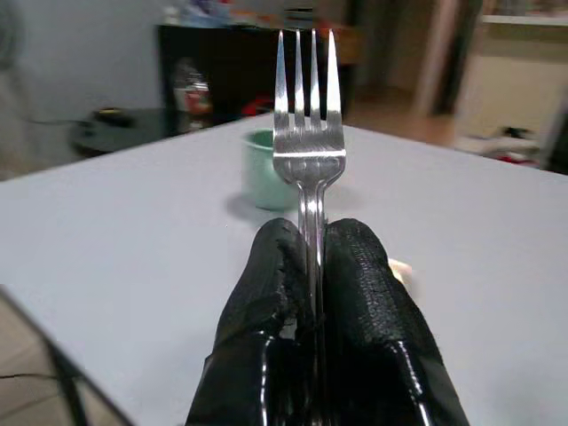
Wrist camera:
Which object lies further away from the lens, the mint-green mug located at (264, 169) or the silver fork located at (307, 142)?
That would be the mint-green mug.
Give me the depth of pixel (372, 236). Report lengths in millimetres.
Pixel (372, 236) sits about 86 millimetres away.
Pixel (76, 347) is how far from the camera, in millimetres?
226 millimetres from the camera.
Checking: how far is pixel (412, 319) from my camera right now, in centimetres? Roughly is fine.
About 6 centimetres from the camera.
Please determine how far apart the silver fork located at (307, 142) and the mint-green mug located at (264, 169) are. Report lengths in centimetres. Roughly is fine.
Estimated: 25 centimetres.
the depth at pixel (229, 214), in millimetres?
Looks like 384 millimetres.
